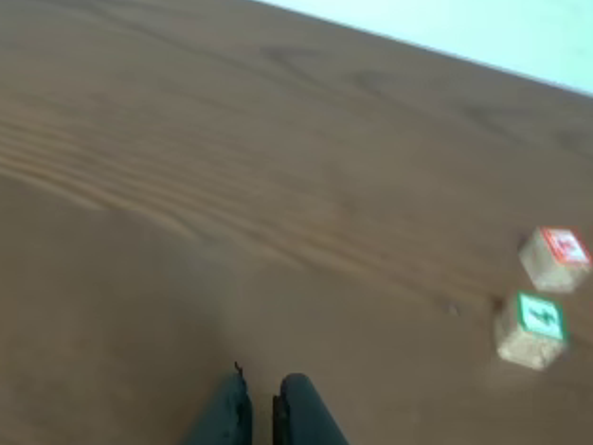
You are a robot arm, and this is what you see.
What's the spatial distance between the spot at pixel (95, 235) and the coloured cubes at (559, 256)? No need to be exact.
0.31 metres
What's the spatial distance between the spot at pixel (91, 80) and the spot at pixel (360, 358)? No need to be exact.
0.31 metres
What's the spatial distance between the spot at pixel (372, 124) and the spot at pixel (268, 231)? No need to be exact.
0.17 metres
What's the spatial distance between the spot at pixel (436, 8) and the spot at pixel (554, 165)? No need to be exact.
0.20 metres
